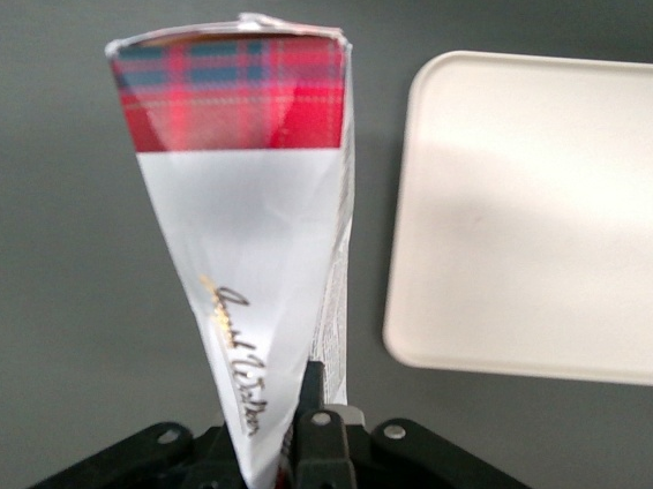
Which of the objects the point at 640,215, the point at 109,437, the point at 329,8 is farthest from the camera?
the point at 109,437

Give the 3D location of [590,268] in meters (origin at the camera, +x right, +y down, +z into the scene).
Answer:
(0.225, 0.020, 0.382)

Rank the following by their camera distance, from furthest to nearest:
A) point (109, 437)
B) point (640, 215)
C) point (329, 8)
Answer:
point (109, 437)
point (640, 215)
point (329, 8)

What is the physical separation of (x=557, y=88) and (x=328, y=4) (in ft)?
0.61

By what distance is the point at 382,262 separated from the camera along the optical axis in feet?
1.27

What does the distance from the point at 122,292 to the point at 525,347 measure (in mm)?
368

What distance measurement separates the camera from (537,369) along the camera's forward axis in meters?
0.41

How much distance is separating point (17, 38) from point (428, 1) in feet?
1.05

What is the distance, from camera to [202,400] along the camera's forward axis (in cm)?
43.5

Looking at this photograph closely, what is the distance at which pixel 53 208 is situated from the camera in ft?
1.26

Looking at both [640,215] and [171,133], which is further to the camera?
[640,215]

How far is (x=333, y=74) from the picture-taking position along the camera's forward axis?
3.51 inches

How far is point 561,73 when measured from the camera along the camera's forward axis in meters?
0.34

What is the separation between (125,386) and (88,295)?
0.10m

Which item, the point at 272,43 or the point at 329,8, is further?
the point at 329,8

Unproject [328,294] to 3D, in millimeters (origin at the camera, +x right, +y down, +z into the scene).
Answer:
(1, 24, 212)

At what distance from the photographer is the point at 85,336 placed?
0.42 m

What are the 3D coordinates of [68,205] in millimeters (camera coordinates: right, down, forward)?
(-223, -34, 383)

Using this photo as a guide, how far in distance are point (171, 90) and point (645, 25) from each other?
38.5cm

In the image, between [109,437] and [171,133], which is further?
[109,437]

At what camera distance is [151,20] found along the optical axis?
33.9cm

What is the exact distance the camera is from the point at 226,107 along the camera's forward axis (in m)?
0.09

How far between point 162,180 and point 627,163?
0.39 m
